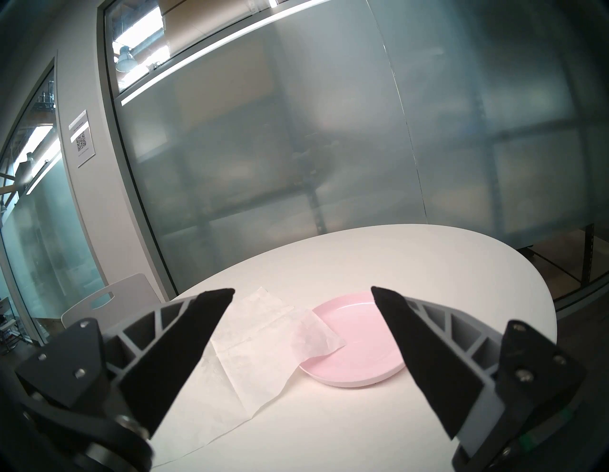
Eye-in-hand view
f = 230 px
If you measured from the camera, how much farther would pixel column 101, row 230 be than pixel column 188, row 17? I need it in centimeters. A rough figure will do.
31 centimetres.
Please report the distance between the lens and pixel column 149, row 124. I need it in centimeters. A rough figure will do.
108 centimetres.
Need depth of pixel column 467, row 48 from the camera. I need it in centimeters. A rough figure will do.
71 centimetres.
